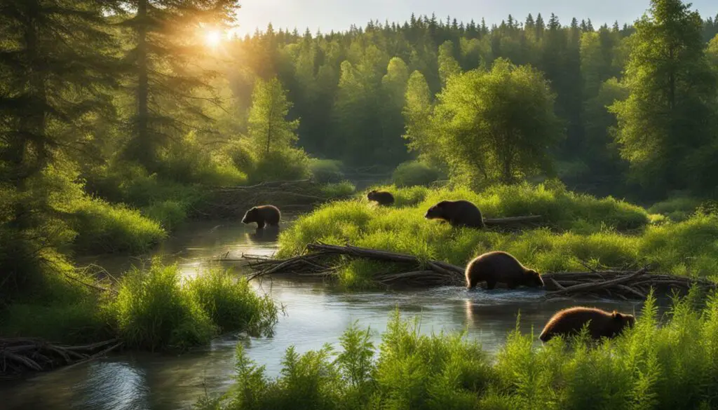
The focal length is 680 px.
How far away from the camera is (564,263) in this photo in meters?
16.3

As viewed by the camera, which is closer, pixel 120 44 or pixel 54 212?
pixel 54 212

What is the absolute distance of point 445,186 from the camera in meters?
38.4

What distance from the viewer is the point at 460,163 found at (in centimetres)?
3550

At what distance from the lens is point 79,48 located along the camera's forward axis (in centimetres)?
2111

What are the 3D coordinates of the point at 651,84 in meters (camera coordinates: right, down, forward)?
(20.00, -8.24, 46.38)

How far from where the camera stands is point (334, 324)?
12344 mm

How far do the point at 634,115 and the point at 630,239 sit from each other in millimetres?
31257

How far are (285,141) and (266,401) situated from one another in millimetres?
43769

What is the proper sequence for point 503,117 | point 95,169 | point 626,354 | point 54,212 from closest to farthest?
point 626,354 → point 54,212 → point 95,169 → point 503,117

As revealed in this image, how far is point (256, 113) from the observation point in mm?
50625

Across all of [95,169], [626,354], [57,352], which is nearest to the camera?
[626,354]

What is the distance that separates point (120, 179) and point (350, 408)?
27014 millimetres

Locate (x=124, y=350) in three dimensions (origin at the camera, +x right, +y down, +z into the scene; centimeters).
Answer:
(-377, 233, 1091)

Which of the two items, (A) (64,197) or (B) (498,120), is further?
(B) (498,120)

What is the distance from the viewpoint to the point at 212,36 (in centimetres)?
4091

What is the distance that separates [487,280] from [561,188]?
1885 centimetres

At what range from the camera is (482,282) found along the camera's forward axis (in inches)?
604

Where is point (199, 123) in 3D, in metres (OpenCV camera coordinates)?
(-10.28, -5.28, 43.72)

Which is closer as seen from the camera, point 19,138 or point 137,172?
point 19,138

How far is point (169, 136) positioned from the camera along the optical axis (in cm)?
3591

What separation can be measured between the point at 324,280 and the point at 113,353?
22.1 feet

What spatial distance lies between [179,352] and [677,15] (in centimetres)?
4477
